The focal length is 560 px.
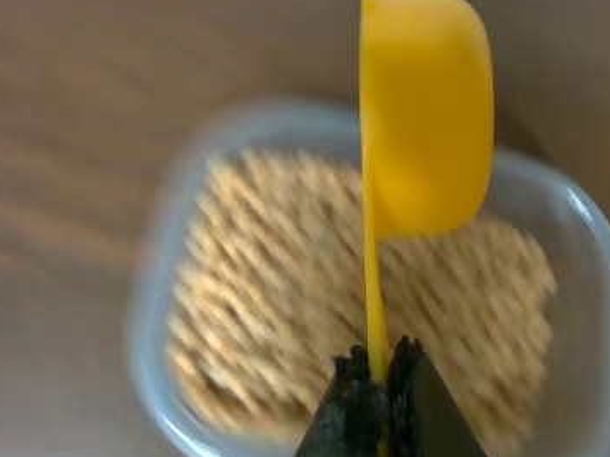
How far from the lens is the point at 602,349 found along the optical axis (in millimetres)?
186

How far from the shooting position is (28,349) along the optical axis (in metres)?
0.232

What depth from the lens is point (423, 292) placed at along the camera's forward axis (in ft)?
0.697

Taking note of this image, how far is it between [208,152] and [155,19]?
0.124m

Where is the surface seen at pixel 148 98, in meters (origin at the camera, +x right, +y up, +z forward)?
(-0.071, 0.060, 0.263)

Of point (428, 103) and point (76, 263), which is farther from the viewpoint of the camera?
point (76, 263)

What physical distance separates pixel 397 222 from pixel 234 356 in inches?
3.54

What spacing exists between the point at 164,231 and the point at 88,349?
0.087 meters

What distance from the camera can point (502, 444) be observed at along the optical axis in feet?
0.675

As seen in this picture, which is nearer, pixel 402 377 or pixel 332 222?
pixel 402 377

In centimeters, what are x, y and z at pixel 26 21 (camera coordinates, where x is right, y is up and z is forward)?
(-12.5, 9.4, 26.4)

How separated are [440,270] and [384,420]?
14.4 centimetres

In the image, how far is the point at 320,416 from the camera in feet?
0.264

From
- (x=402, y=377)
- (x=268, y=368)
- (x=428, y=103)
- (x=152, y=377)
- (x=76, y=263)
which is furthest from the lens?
(x=76, y=263)

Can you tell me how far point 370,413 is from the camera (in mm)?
80

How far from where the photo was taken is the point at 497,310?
0.216 m

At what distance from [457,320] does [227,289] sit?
0.089 metres

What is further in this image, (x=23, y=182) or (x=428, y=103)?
(x=23, y=182)

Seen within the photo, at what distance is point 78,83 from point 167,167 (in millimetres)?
56

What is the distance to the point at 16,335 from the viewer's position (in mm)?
233

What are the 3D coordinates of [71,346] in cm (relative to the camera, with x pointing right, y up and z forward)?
(-9.1, -4.6, 23.4)

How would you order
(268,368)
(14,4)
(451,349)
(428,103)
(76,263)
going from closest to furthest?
(428,103) < (268,368) < (451,349) < (76,263) < (14,4)

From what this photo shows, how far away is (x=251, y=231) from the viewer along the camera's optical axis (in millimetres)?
194
